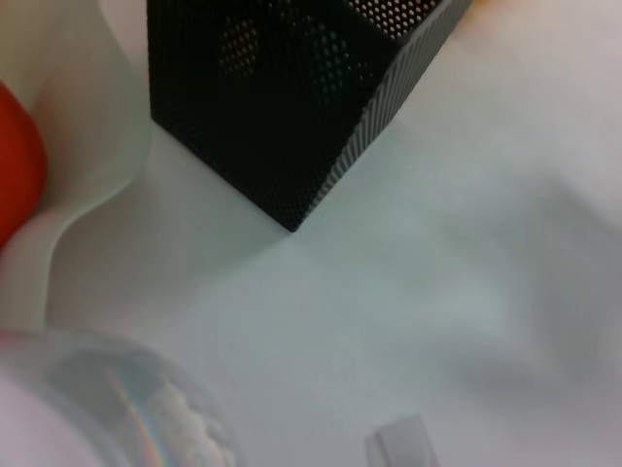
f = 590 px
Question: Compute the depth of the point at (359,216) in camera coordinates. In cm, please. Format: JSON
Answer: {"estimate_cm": 23.0}

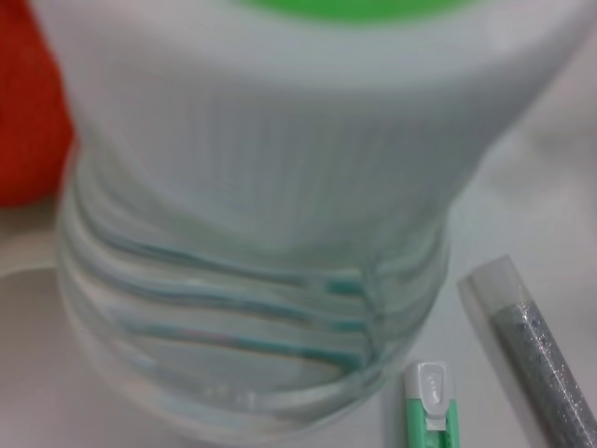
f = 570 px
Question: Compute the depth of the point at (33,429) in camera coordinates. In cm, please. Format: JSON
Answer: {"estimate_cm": 18.0}

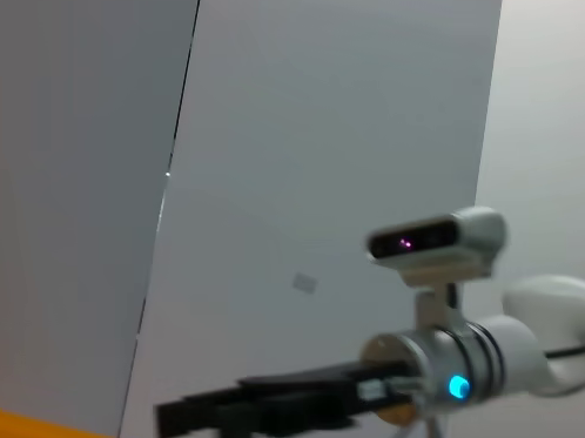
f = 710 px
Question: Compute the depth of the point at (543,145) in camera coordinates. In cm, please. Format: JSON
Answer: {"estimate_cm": 209.5}

